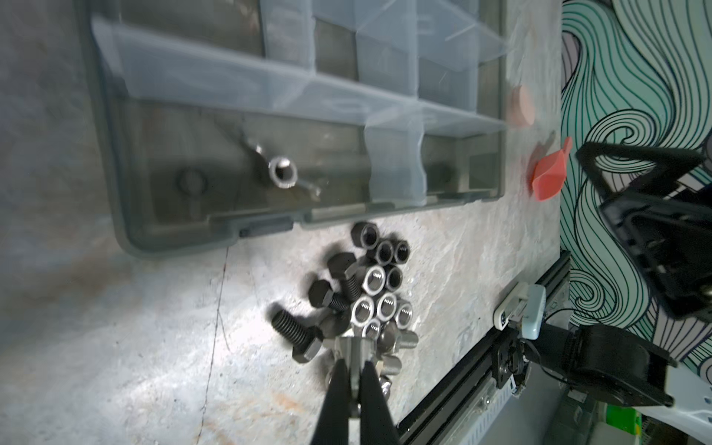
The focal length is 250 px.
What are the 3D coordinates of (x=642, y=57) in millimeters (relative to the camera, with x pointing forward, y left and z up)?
(458, -534, 293)

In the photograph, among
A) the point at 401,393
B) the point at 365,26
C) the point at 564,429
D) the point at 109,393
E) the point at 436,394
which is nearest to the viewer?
the point at 109,393

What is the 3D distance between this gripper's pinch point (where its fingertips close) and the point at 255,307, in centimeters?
9.1

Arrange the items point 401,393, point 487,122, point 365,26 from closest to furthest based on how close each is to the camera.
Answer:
point 365,26
point 487,122
point 401,393

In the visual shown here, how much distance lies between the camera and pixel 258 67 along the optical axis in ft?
0.320

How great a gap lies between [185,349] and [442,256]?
24.6 centimetres

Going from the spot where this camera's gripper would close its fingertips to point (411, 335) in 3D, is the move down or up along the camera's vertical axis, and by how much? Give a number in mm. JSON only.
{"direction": "down", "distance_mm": 44}

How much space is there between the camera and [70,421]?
4.48 inches

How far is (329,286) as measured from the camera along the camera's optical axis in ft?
0.584

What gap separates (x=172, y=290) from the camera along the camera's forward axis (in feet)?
0.441

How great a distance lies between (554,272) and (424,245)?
0.455m

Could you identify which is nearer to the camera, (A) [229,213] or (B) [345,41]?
(A) [229,213]

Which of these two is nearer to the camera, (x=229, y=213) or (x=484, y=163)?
(x=229, y=213)

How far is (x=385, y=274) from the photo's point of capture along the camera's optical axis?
8.57 inches

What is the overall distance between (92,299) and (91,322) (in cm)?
1.0

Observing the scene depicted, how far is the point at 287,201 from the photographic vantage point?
0.167m

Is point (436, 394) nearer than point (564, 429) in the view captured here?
Yes

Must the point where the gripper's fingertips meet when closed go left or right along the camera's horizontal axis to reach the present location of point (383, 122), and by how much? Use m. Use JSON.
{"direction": "right", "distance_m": 0.024}

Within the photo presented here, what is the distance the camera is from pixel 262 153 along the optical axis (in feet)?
0.504

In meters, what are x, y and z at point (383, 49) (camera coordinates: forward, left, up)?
(0.170, -0.022, 0.114)

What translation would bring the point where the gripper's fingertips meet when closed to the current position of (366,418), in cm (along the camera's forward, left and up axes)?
(-2.8, -0.5, 0.4)

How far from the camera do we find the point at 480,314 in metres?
0.347

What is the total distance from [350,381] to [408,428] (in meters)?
0.242

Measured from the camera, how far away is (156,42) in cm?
7.9

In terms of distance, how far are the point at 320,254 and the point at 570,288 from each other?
2.351 ft

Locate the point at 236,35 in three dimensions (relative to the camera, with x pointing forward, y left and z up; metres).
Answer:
(0.141, 0.065, 0.102)

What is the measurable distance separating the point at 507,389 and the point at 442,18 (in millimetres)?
483
